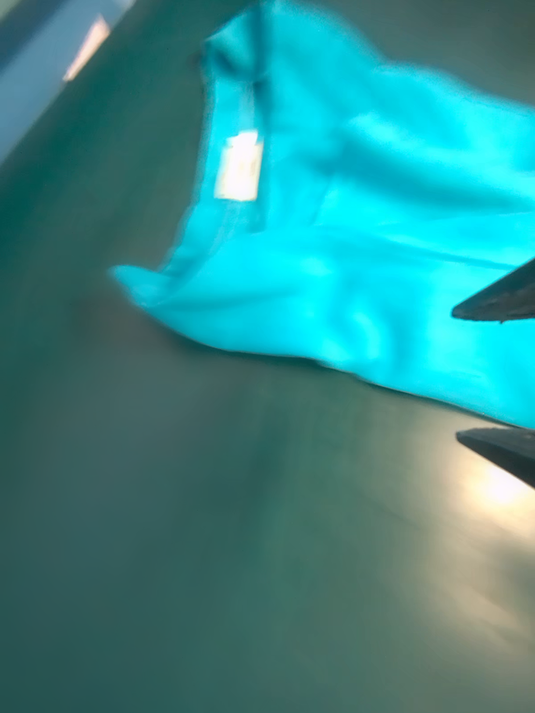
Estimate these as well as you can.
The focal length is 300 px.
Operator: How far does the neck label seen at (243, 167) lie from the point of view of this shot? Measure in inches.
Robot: 7.7
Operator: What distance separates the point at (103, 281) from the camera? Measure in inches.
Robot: 6.5
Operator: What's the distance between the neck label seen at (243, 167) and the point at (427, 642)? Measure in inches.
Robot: 10.7
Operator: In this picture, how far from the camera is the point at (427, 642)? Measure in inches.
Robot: 5.0
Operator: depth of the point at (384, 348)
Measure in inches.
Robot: 6.4
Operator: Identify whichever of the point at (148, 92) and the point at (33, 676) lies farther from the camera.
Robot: point at (148, 92)
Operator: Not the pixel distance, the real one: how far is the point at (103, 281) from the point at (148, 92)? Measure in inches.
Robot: 5.5
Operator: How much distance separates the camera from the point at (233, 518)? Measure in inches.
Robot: 5.4
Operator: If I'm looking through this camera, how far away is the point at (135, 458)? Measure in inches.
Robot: 5.5
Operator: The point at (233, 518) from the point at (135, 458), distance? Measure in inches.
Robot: 2.0
